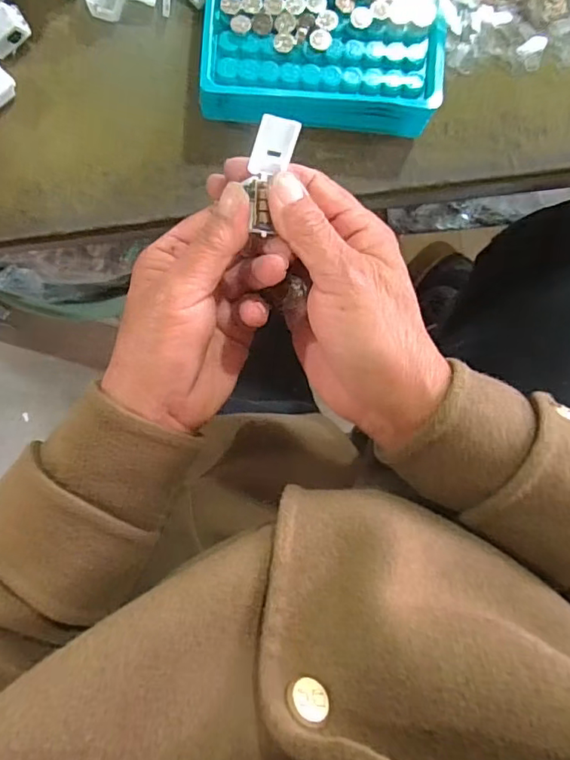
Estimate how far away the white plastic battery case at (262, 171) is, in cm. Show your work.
Edge pixels: (283, 118), (252, 234)
Actual size ≈ 5.7 cm
Size in pixels = √((283 − 252)² + (234 − 118)²) = 120 px
Focal length ≈ 530 px
Distance from the camera = focal length × actual size / size in pixels = 530 × 5.7 / 120 = 25.2 cm
